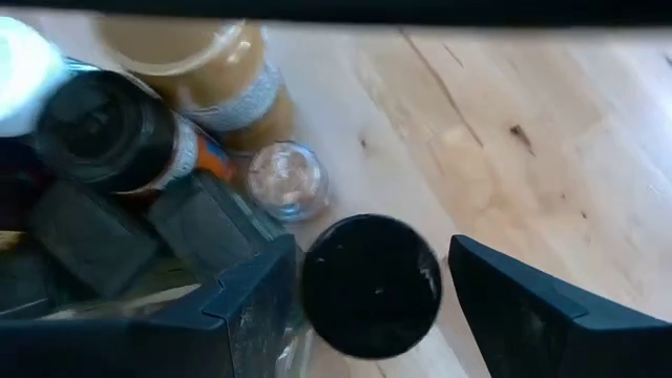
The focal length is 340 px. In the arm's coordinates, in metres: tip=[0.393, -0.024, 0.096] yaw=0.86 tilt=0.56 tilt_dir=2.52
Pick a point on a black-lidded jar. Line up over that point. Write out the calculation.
Black-lidded jar: pixel (370, 284)
Spot straight below the gripper: (374, 248)
Error right in the image ≈ -0.002 m
Error up in the image ≈ -0.012 m
Image right, in the arm's axes = (cos(yaw), sin(yaw)) = (cos(0.86), sin(0.86)) = (0.652, 0.758)
Image up, in the arm's axes = (-sin(yaw), cos(yaw)) = (-0.758, 0.652)
Move = error right × image right + error up × image up = -0.002 × (0.652, 0.758) + (-0.012) × (-0.758, 0.652) = (0.008, -0.009) m
Target = tip + move = (0.393, -0.024) + (0.008, -0.009) = (0.401, -0.033) m
Distance to move = √(0.008² + (-0.009)²) = 0.012 m
Lined up to begin with (within 0.02 m)? 0.012 < 0.02, so yes
